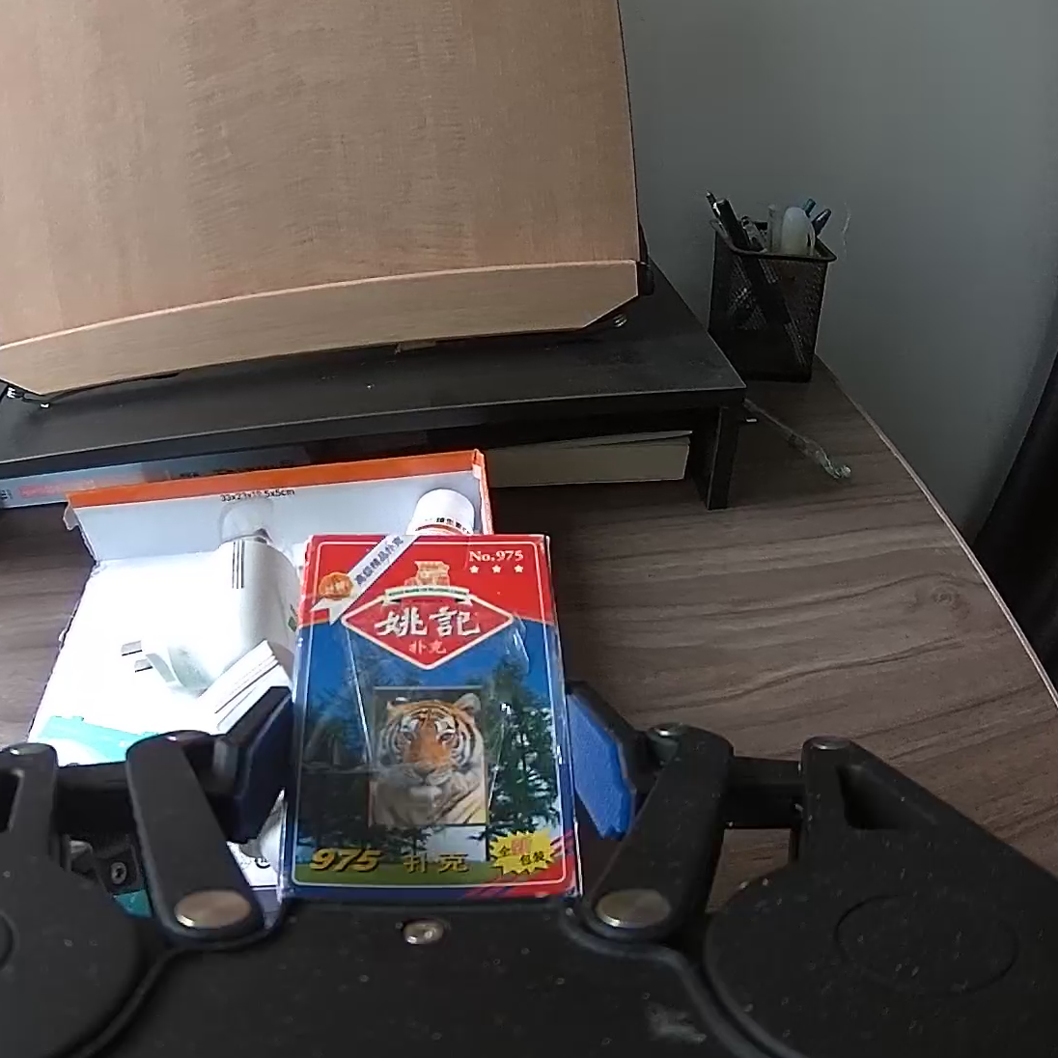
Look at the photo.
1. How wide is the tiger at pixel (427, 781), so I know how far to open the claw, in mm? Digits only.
20
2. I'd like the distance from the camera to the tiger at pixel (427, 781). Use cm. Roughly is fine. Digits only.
12
